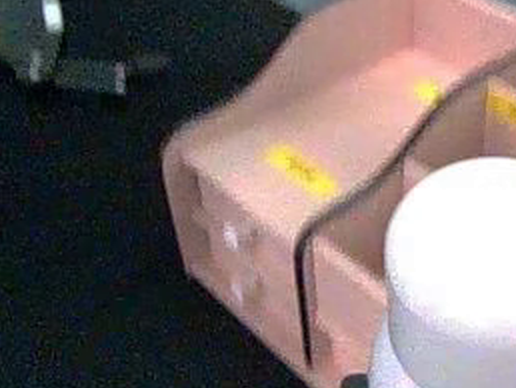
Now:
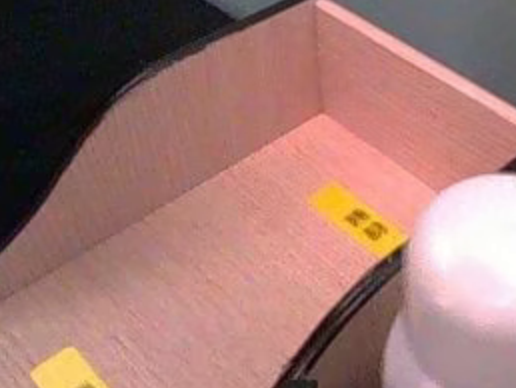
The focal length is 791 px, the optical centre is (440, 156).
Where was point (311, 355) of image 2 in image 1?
[431, 118]
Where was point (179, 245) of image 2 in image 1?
[335, 107]
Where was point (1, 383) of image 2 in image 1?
[247, 160]
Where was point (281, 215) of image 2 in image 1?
[394, 95]
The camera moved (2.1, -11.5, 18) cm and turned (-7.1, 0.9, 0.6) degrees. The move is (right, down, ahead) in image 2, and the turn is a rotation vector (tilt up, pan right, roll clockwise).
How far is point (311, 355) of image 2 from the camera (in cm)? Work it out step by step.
In image 1: (431, 118)
Lens distortion: small
Corrected for the turn = (431, 118) rotated by (7.1, -0.9, -0.6) degrees = (417, 19)
Disparity in y = 19 - 355 = -336 px
Pixels from centre = 19 - 156 = -137 px
Depth = (focal length * move down - pixels from centre * move ahead) / disparity = (791 * (-11.5) - (-137) * 18) / (-336) = (-9096.5 - (-2466)) / (-336) = -6630.5 / (-336) = 19.7 cm
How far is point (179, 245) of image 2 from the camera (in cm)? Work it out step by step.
In image 1: (335, 107)
Lens distortion: small
Corrected for the turn = (335, 107) rotated by (7.1, -0.9, -0.6) degrees = (320, 8)
Disparity in y = 8 - 245 = -237 px
Pixels from centre = 8 - 156 = -148 px
Depth = (focal length * move down - pixels from centre * move ahead) / disparity = (791 * (-11.5) - (-148) * 18) / (-237) = (-9096.5 - (-2664)) / (-237) = -6432.5 / (-237) = 27.1 cm
